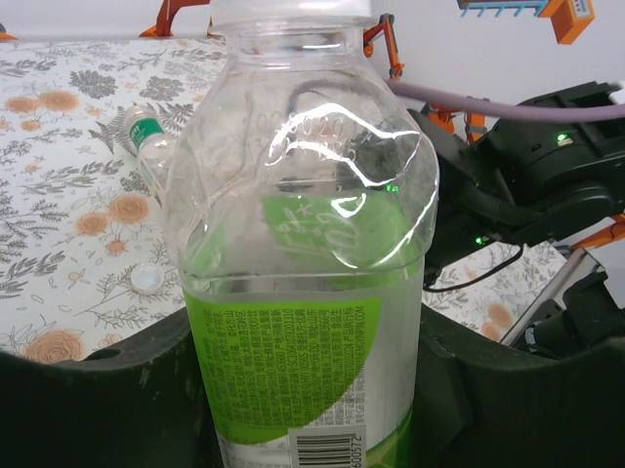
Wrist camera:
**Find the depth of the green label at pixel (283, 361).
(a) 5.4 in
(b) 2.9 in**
b

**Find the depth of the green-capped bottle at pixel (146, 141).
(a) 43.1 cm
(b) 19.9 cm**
a

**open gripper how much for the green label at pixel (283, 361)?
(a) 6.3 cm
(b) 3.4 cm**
b

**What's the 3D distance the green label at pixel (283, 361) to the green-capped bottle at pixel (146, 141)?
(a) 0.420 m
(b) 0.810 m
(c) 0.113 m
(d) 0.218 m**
a

